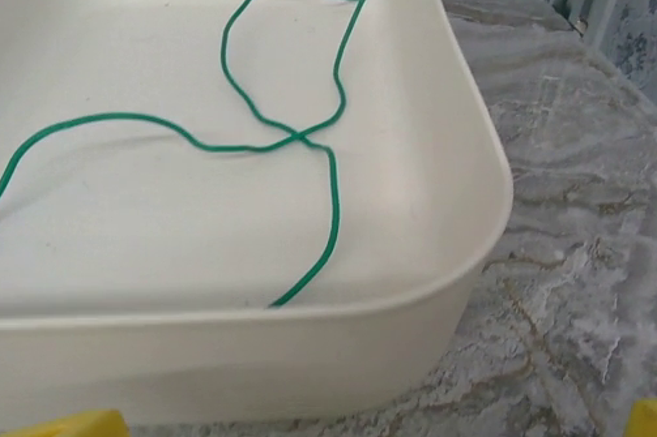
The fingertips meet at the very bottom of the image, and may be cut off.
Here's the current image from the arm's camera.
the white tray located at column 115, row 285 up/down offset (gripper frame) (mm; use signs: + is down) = 33
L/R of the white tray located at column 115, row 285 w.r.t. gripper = left
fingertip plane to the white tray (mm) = 107
